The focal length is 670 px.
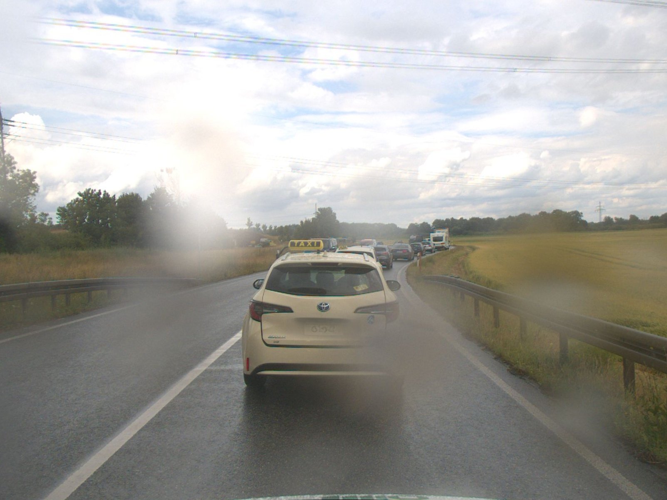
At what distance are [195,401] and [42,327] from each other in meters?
7.25

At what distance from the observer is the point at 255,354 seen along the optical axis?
6504 millimetres

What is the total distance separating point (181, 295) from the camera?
21252mm

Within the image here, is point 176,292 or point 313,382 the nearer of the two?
point 313,382

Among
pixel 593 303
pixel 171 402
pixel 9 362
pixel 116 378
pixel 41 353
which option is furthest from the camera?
pixel 593 303

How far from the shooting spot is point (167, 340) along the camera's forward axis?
36.1ft

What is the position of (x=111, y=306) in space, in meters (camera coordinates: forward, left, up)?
(17.20, 5.66, -1.37)

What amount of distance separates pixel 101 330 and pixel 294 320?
23.9 feet

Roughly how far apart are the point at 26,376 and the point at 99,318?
652 cm

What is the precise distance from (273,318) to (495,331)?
617cm

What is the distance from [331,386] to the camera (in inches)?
271

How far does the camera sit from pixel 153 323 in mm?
13272

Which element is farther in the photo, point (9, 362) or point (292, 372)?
point (9, 362)

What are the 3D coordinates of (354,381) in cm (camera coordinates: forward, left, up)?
(639, -20, -118)

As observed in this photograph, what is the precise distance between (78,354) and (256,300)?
427cm

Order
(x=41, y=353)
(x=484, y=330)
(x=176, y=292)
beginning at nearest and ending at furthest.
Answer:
(x=41, y=353), (x=484, y=330), (x=176, y=292)

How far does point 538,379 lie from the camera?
25.7ft

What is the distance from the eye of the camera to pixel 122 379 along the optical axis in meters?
7.80

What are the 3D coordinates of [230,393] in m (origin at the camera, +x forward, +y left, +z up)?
(6.68, 1.02, -1.35)

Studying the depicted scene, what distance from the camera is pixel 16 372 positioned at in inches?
325

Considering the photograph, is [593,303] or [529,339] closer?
[529,339]

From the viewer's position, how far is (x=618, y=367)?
25.3 ft

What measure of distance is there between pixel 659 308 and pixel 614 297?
3955mm
